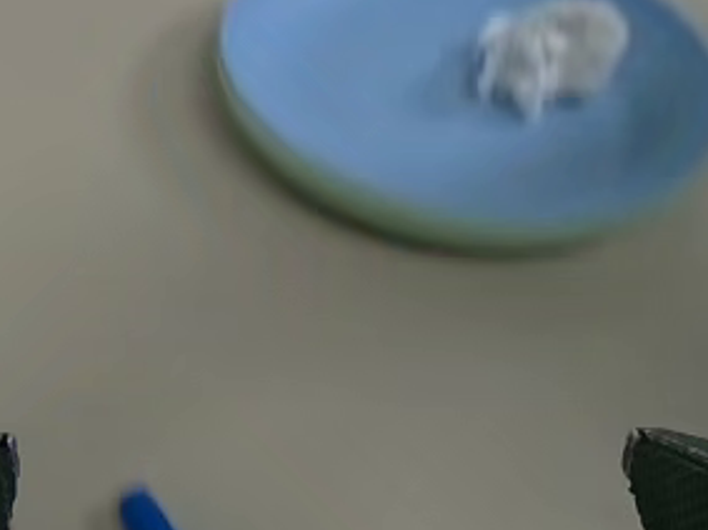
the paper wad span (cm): 6.5
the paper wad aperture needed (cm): 4.3
